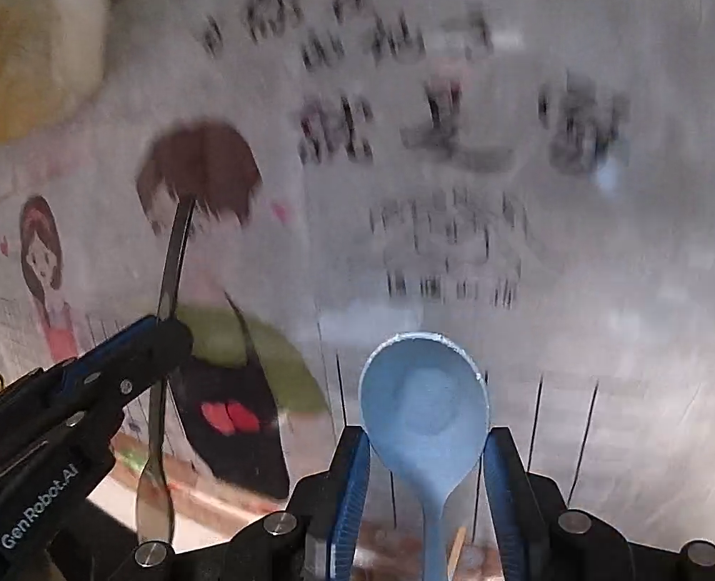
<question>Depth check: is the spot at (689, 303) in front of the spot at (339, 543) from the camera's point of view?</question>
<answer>No</answer>
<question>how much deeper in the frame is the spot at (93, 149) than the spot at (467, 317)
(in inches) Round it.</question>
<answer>5</answer>
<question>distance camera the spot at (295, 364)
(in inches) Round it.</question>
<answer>15</answer>
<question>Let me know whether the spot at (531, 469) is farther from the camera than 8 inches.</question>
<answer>Yes</answer>
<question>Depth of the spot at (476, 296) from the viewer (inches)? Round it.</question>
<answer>12</answer>
